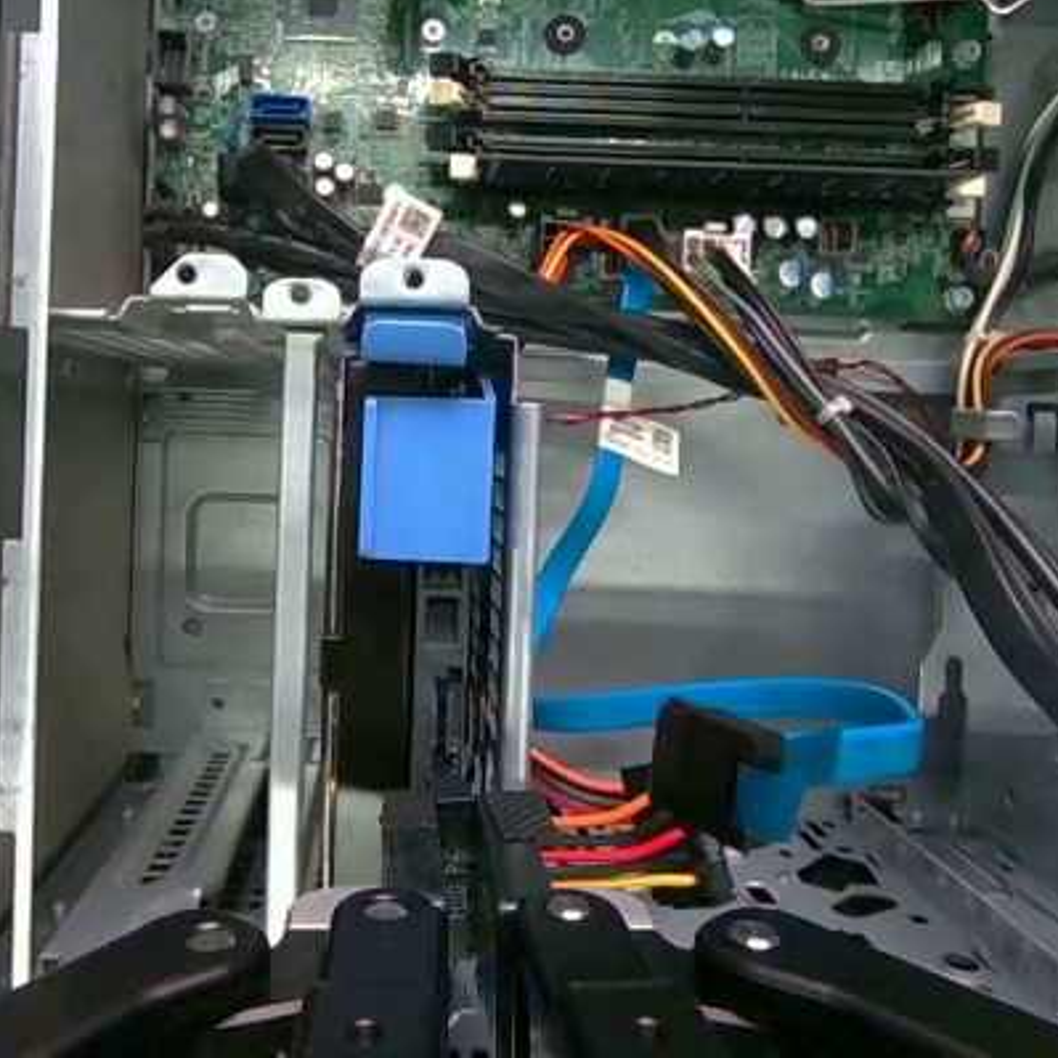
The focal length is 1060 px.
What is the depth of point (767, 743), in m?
0.175
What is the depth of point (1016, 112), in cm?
31.6
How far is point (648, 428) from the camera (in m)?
0.266
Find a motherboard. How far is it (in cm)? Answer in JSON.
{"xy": [523, 9], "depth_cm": 30.8}
